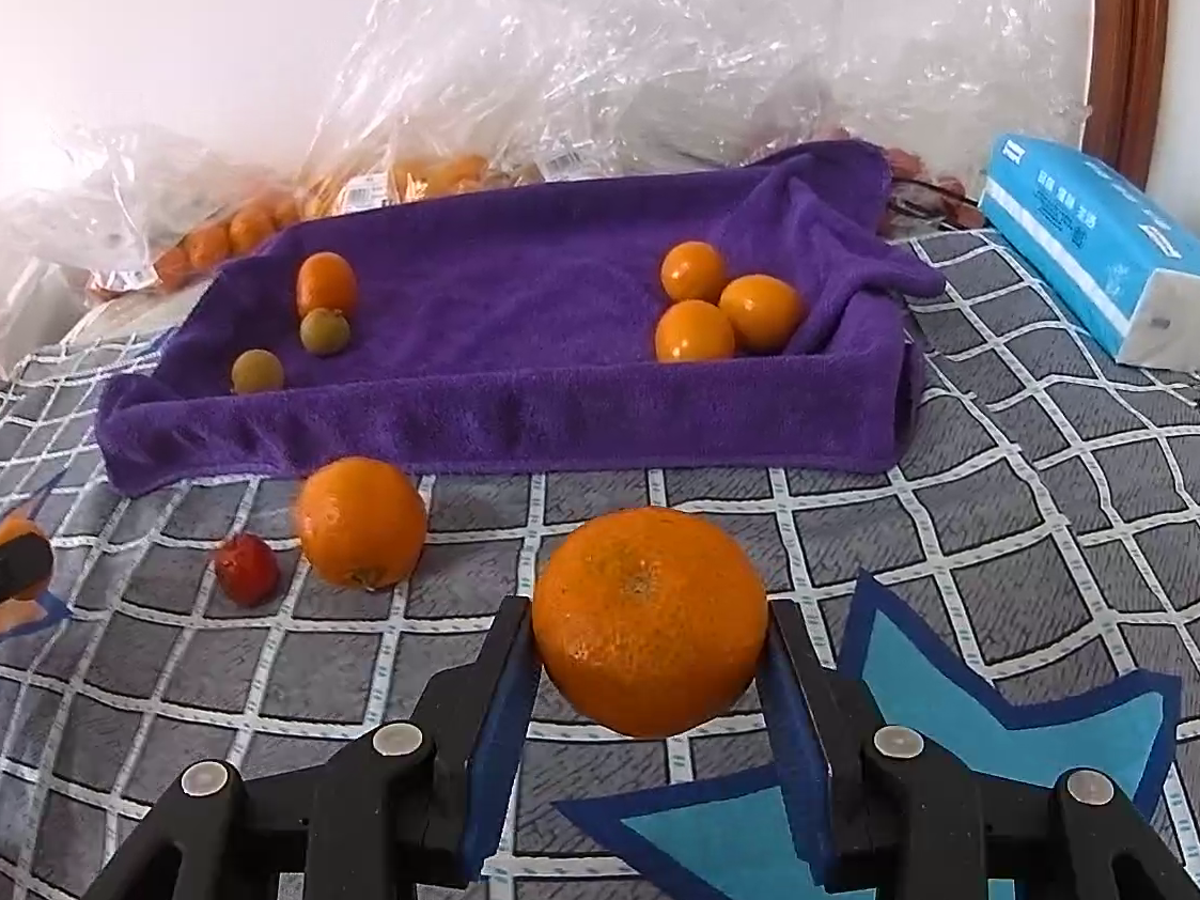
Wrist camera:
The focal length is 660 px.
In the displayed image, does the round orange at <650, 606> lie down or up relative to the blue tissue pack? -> down
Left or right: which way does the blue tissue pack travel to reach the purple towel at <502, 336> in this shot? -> left
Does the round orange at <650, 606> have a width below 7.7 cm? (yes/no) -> yes
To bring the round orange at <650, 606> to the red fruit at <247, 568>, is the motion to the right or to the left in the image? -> left
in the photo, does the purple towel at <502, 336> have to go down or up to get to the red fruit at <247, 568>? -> down
